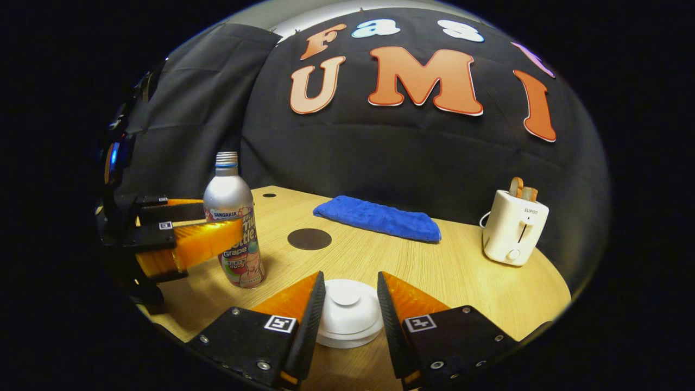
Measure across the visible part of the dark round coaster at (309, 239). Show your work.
Real size ≈ 9.4 cm
Edges: (287, 239), (331, 239)
Size in pixels = 331 - 287 = 44 px
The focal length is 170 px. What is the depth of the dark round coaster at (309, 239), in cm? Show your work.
Depth = focal length * real size / size in pixels = 170 * 9.4 / 44 = 36.3 cm
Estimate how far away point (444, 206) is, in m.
0.475
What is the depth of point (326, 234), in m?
0.377
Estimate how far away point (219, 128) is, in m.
0.607
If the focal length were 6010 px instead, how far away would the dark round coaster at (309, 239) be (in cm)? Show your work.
Depth = focal length * real size / size in pixels = 6010 * 9.4 / 44 = 1284.0 cm
